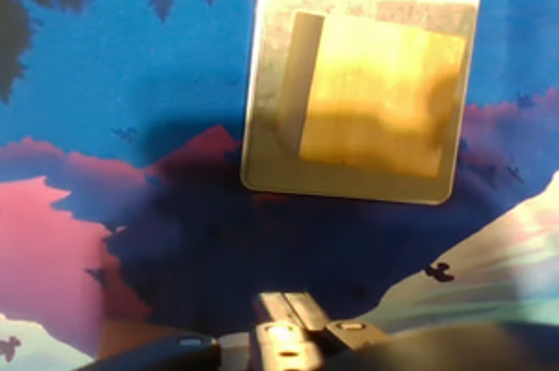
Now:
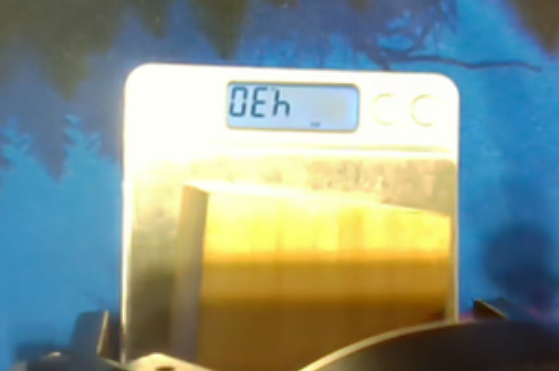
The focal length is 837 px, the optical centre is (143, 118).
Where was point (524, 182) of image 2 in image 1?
[521, 22]
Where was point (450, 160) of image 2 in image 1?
[473, 4]
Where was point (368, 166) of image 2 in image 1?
[419, 5]
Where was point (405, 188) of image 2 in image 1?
[441, 21]
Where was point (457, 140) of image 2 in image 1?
out of view
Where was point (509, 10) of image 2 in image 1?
out of view
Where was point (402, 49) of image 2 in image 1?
out of view
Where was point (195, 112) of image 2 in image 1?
out of view
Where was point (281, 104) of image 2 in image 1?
out of view
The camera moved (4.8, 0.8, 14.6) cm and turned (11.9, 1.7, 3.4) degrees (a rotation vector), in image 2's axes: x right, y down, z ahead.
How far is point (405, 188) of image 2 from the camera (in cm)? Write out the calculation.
Same point in image 1: (441, 21)
Lens distortion: small
With the camera's turn undone = (441, 21) rotated by (-11.9, -1.7, -3.4) degrees = (411, 179)
Disparity in y = 179 - 188 = -9 px, too small to triangulate
Depth ≈ 26.5 cm
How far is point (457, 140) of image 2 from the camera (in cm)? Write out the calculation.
Same point in image 1: out of view, so can't triangulate
Depth ≈ 27.6 cm
